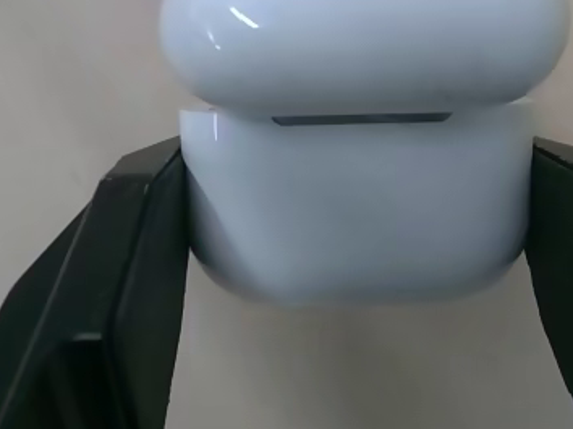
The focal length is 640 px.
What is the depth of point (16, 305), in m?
0.06
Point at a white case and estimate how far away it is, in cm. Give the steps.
Pixel: (361, 138)
Edge pixels: (180, 127), (530, 119)
Size in pixels = √((530 − 180)² + (127 − 119)²) = 350 px
True size ≈ 4.6 cm
Depth = focal length × true size / size in pixels = 640 × 4.6 / 350 = 8.4 cm
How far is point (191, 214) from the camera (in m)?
0.09
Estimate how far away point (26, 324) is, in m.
0.06
